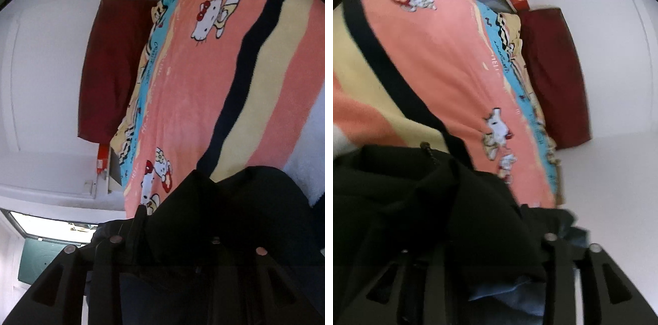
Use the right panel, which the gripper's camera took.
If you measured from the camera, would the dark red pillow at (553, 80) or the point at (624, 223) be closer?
point at (624, 223)
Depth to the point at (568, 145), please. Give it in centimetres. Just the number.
161.1
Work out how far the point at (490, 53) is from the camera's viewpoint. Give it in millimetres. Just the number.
502
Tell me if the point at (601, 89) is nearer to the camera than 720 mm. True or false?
false
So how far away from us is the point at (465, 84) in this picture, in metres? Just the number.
0.289
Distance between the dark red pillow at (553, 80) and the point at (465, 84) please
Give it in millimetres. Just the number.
1173
